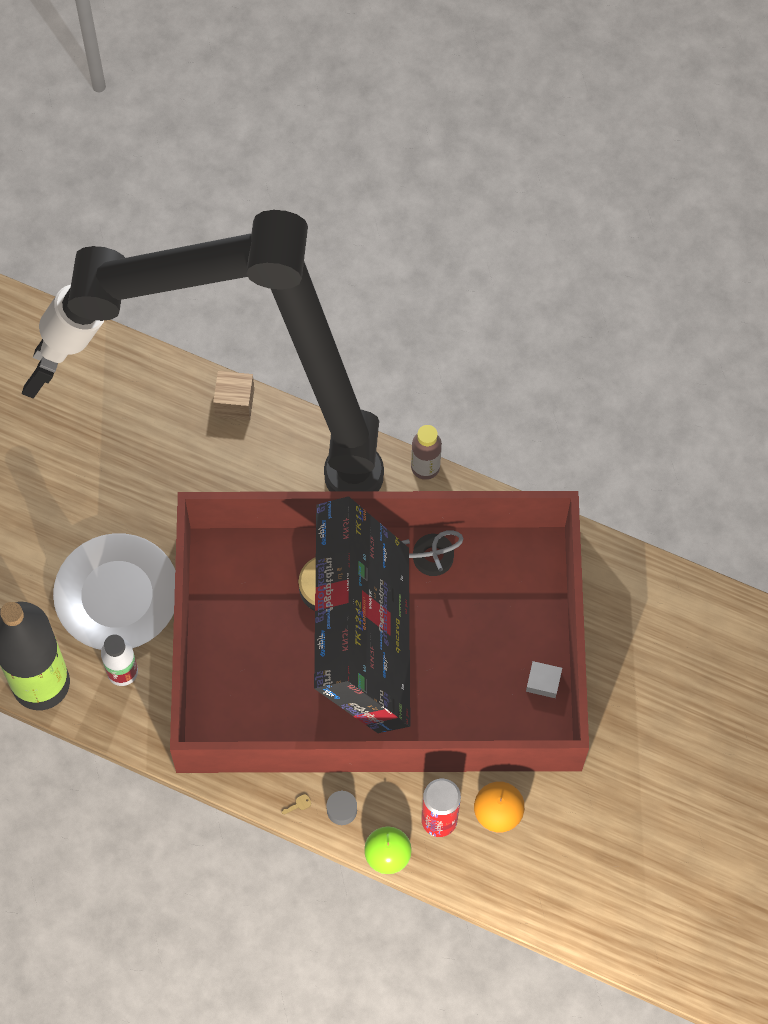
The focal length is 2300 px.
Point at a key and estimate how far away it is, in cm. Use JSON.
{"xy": [299, 804], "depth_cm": 338.3}
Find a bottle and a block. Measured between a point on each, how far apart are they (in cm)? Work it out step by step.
Bottle: pixel (119, 660), depth: about 336.5 cm
Block: pixel (544, 679), depth: about 343.6 cm
Difference across the image: about 62.7 cm
Depth difference = 343.6 - 336.5 = 7.1 cm
Straight-line distance = sqrt(difference across the image^2 + depth difference^2) = sqrt(62.7^2 + 7.1^2) = 63.1 cm
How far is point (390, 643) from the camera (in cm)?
336.8
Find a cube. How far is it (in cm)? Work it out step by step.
Location: (233, 395)
Edges: (231, 418), (236, 373)
Apparent span = sqrt((236 - 231)^2 + (418 - 373)^2) = 45 px
Actual span: about 7.3 cm
Depth = focal length * actual span / apparent span = 2300 * 7.3 / 45 = 373.1 cm
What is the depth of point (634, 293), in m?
4.634
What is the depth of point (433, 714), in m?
3.437
